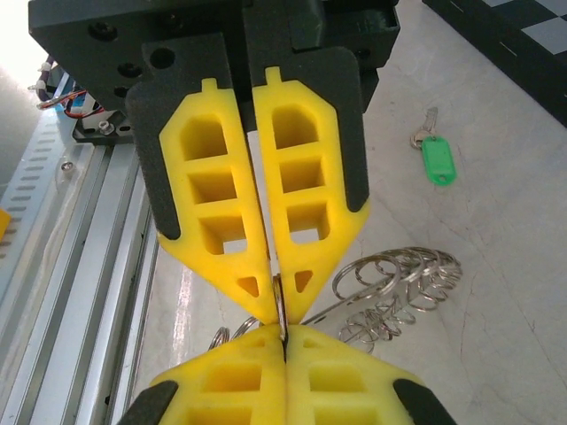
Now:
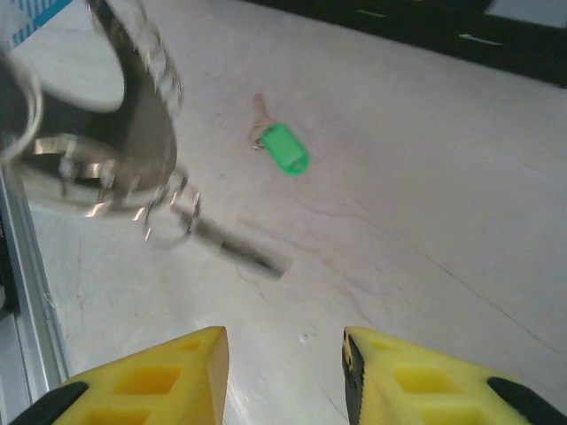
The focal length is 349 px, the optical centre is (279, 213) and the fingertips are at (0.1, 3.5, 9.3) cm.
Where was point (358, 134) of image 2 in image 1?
[506, 186]
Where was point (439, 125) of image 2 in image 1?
out of view
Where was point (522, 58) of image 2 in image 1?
out of view
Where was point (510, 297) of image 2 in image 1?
out of view
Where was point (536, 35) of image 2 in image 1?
out of view
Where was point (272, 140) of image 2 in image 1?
[431, 148]
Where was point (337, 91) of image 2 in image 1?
[505, 145]
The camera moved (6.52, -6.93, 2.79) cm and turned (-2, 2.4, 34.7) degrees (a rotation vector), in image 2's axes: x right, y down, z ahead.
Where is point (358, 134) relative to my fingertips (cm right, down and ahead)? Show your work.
Same point in image 1: (506, 186)
Lens distortion: small
With the camera's turn undone = (506, 186) rotated by (2, -2.4, -34.7) degrees = (431, 57)
Parallax in y = 57 - 134 = -77 px
Pixels from centre = 57 - 213 = -156 px
Depth = (focal length * move down - pixels from centre * move ahead) / parallax = (349 * (-6.93) - (-156) * 2.79) / (-77) = (-2418.57 - (-435.24)) / (-77) = -1983.33 / (-77) = 25.8 cm
Right of the camera = (x - centre x) * depth / focal length = (358 - 279) * 25.8 / 349 = 5.8 cm
Down from the camera = (y - centre y) * depth / focal length = (134 - 213) * 25.8 / 349 = -5.8 cm
Offset = (right, down, depth) - fingertips = (5.8, -5.8, 25.8) - (0.1, 3.5, 9.3) = (5.7, -9.3, 16.5) cm
Between the fingers? no
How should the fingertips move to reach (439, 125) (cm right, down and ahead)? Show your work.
Same point in image 1: out of view, so can't triangulate
Estimated depth ≈ 23.1 cm
Right of the camera = (x - centre x) * depth / focal length = (439 - 279) * 23.1 / 349 = 10.6 cm
Down from the camera = (y - centre y) * depth / focal length = (125 - 213) * 23.1 / 349 = -5.8 cm
Offset = (right, down, depth) - fingertips = (10.6, -5.8, 23.1) - (0.1, 3.5, 9.3) = (10.5, -9.3, 13.8) cm
Between the fingers? no
